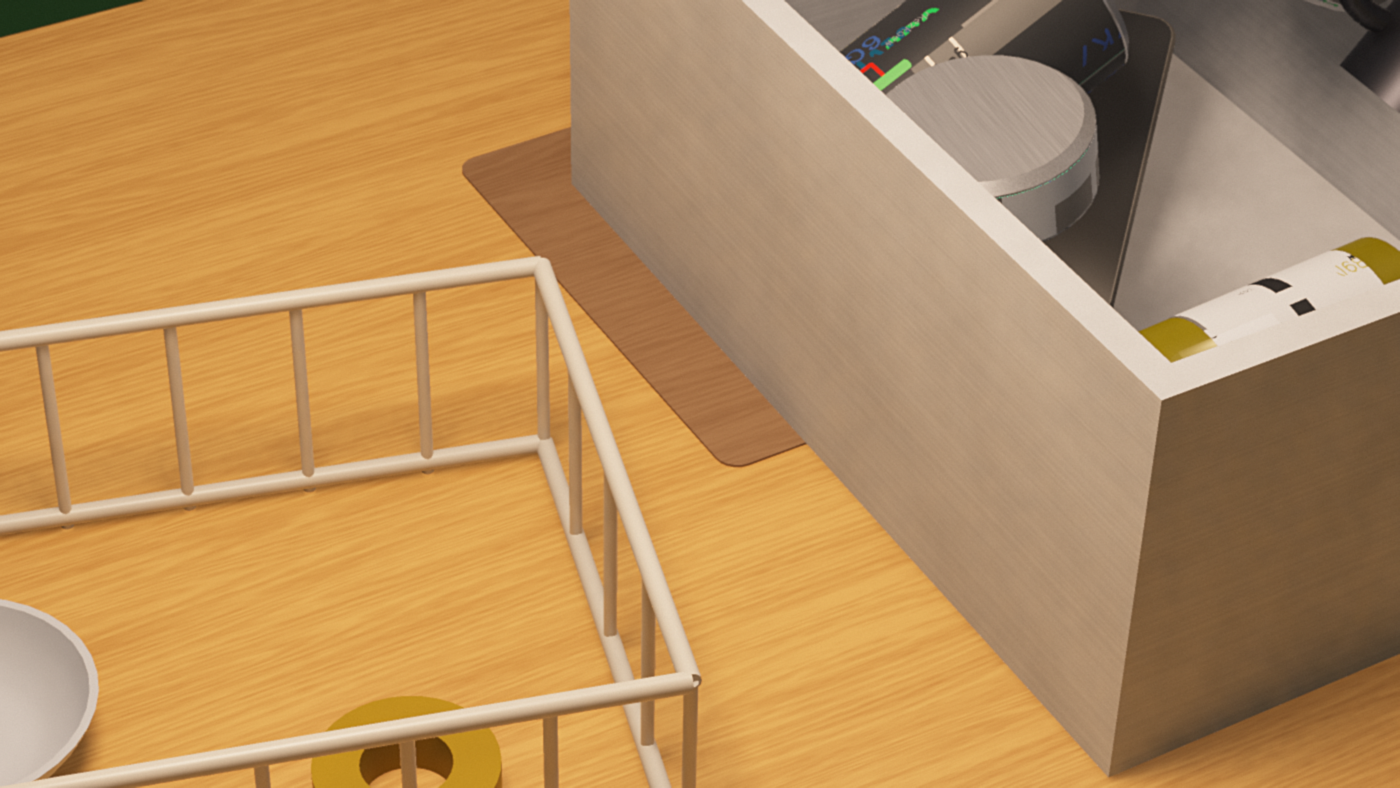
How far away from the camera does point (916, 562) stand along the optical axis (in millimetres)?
1198

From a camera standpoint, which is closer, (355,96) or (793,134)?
(793,134)

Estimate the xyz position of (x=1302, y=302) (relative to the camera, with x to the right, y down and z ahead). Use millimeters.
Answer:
(212, -32, 1131)

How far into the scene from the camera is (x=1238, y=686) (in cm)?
112.5

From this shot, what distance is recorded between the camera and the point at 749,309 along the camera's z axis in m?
1.261

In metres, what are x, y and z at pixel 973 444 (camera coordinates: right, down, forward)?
(0.096, 0.018, 1.129)

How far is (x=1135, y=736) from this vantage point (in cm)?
111.0

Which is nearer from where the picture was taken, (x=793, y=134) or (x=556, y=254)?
(x=793, y=134)

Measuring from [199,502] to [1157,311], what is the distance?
39.7cm

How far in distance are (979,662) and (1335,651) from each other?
0.415 feet

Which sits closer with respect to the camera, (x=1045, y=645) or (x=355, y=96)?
(x=1045, y=645)

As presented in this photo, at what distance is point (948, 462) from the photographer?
115.0 centimetres

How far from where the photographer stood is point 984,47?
4.077 ft

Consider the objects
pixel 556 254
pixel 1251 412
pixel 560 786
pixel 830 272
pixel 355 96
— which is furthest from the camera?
pixel 355 96

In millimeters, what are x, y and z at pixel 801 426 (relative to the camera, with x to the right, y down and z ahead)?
(40, 13, 1251)

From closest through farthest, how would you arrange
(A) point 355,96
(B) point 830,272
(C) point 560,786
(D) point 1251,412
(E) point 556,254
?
(D) point 1251,412, (C) point 560,786, (B) point 830,272, (E) point 556,254, (A) point 355,96

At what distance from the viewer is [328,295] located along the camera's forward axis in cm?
117.0

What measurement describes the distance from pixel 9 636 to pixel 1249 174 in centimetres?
57.4

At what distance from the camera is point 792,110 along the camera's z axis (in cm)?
117.4

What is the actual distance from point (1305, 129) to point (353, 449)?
0.443 meters

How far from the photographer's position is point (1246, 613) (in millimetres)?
1101

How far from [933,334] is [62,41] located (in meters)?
0.519

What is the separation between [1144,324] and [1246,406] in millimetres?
278
